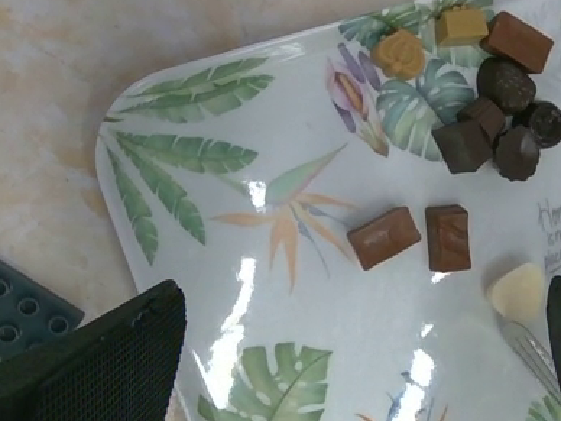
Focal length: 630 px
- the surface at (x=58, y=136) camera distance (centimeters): 31.8
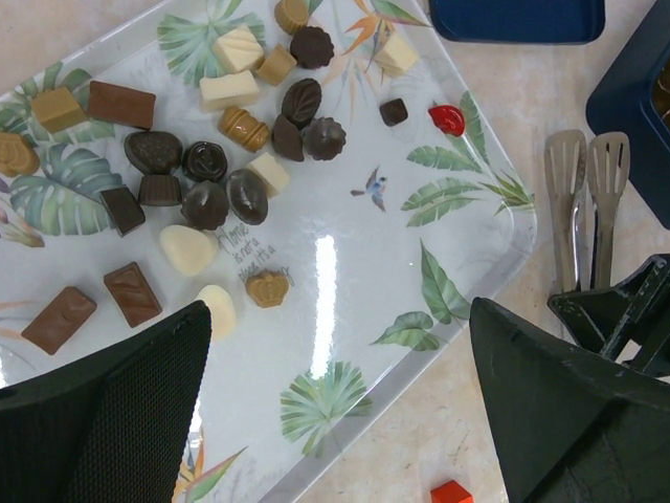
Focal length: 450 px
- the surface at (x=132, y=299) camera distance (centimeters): 27.1
